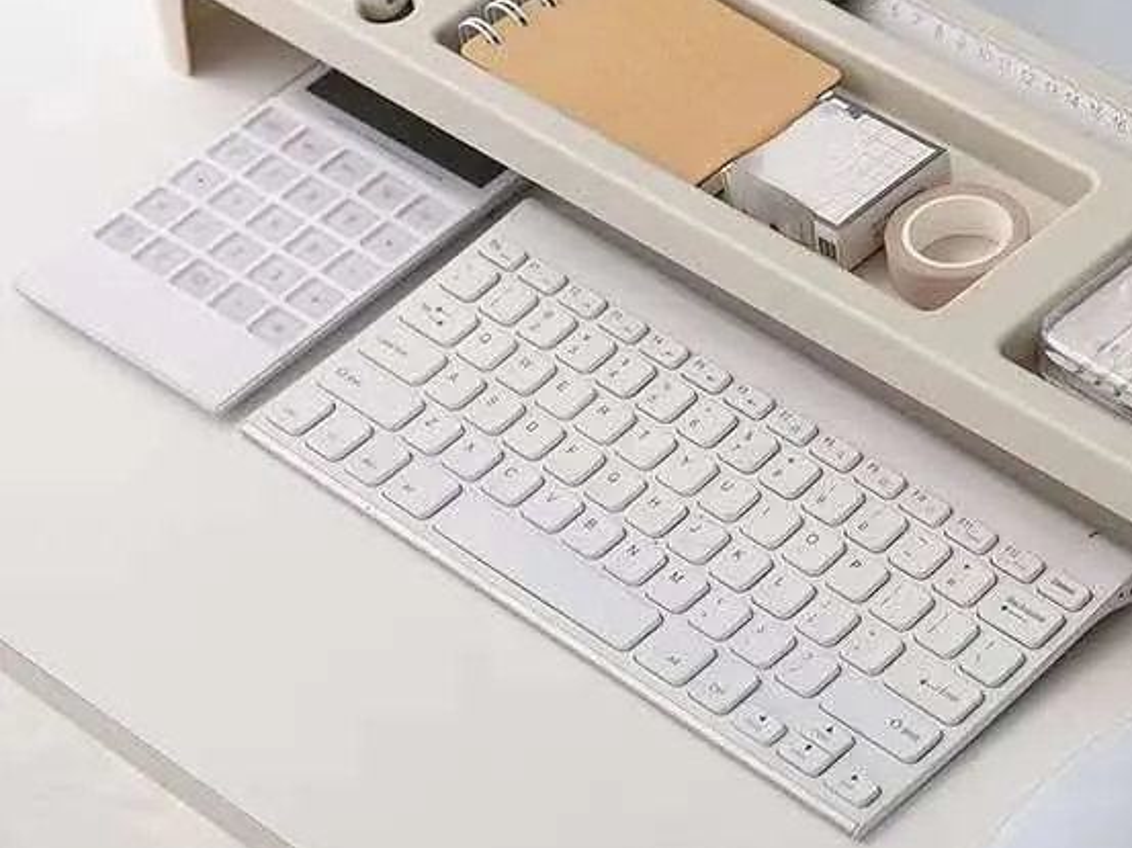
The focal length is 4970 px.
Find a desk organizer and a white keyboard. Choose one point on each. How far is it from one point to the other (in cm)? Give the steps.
Desk organizer: pixel (981, 341), depth ~ 133.0 cm
White keyboard: pixel (701, 513), depth ~ 135.7 cm
Offset across the image ~ 9.0 cm
Depth offset = 135.7 - 133.0 = 2.7 cm
Straight-line distance = sqrt(offset across the image**2 + depth offset**2) = sqrt(9.0**2 + 2.7**2) = 9.4 cm
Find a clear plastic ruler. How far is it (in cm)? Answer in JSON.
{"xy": [1008, 70], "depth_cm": 141.3}
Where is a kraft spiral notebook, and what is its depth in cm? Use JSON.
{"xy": [645, 60], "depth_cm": 142.9}
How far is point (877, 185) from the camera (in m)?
1.378
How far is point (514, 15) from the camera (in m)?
1.444
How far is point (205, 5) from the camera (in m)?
1.509
